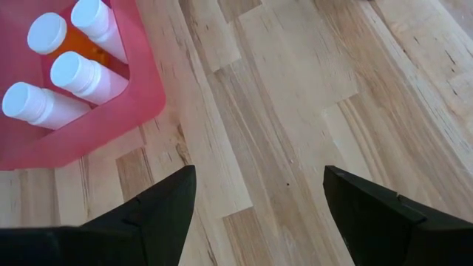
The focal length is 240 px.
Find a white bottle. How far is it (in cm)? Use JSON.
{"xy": [33, 104], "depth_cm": 22.9}
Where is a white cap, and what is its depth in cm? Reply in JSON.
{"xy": [48, 29], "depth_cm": 24.5}
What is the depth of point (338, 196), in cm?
9.2
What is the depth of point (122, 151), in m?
0.269
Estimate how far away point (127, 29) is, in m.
0.242
